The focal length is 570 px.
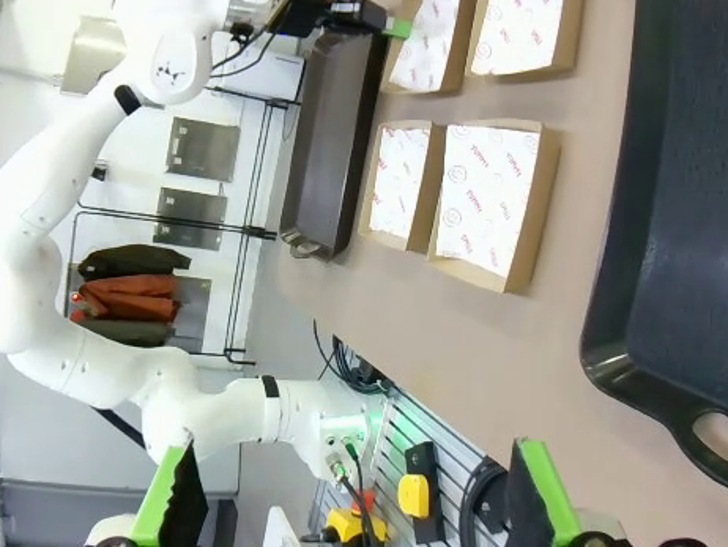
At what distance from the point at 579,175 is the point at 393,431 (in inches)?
23.44

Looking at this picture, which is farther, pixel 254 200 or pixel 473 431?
pixel 254 200

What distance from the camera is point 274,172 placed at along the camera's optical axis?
13.663ft

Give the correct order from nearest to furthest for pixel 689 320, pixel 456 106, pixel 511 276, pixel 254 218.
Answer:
pixel 689 320
pixel 511 276
pixel 456 106
pixel 254 218

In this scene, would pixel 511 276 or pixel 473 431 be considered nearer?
pixel 511 276

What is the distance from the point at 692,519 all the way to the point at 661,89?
11.31 inches

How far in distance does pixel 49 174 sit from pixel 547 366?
55.5 centimetres

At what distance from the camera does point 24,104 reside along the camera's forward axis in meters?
3.337

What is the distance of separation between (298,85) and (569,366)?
4.017 m

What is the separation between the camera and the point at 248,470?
4.025 m

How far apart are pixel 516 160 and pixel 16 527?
4.545m

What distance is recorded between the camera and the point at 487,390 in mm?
506

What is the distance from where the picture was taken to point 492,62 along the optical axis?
53.1 centimetres

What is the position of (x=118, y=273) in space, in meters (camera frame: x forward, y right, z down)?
(3.674, -1.675, -0.010)

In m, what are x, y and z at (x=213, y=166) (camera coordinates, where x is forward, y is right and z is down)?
(3.975, -1.077, -0.778)

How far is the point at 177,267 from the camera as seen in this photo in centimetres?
387.0

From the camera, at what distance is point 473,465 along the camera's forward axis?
72.9 centimetres

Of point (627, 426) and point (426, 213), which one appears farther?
point (426, 213)

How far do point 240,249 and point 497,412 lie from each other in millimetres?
3823

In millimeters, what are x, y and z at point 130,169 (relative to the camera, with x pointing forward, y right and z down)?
(3734, -1630, -740)

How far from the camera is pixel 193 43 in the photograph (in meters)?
0.572

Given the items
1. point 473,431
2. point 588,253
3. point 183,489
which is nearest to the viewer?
point 183,489

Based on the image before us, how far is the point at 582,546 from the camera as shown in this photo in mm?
90
